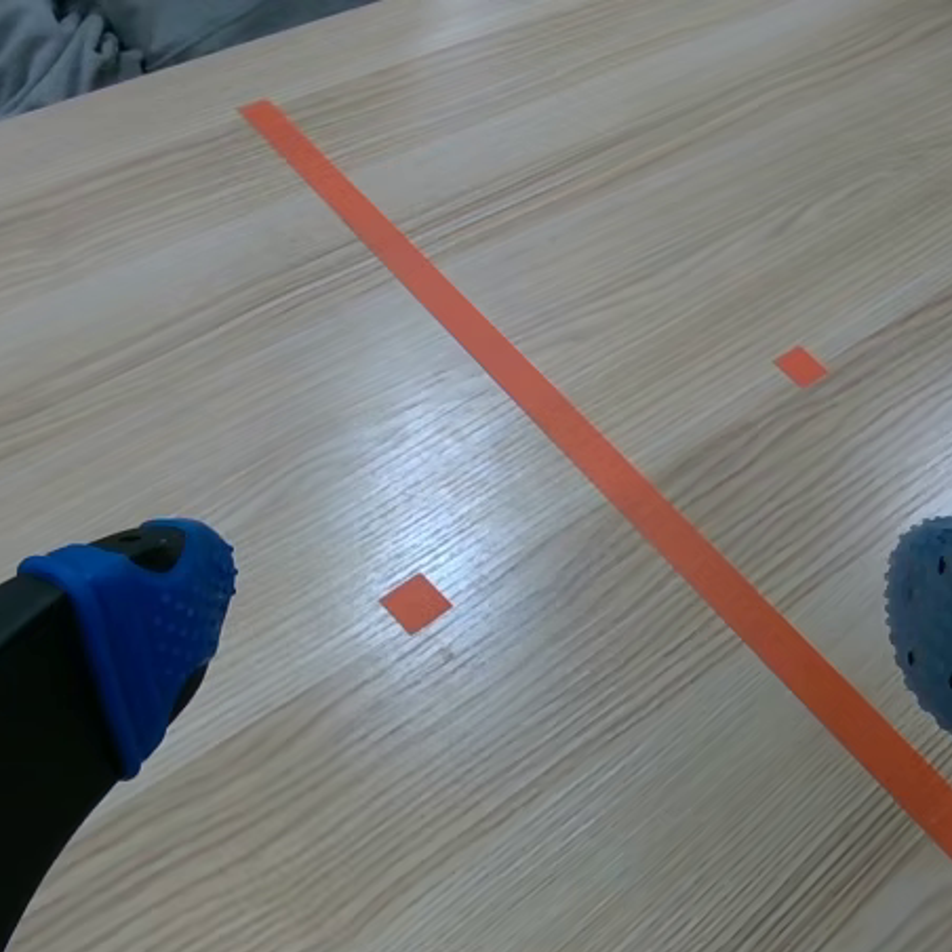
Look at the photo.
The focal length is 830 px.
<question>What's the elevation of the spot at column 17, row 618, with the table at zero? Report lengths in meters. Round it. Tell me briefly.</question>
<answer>Its height is 0.21 m.</answer>
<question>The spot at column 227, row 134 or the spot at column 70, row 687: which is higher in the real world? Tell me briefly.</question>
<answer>The spot at column 70, row 687 is higher.</answer>
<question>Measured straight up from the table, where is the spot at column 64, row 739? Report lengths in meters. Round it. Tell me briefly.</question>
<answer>Its height is 0.20 m.</answer>
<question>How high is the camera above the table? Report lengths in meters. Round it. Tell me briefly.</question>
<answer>It's 0.29 m up.</answer>
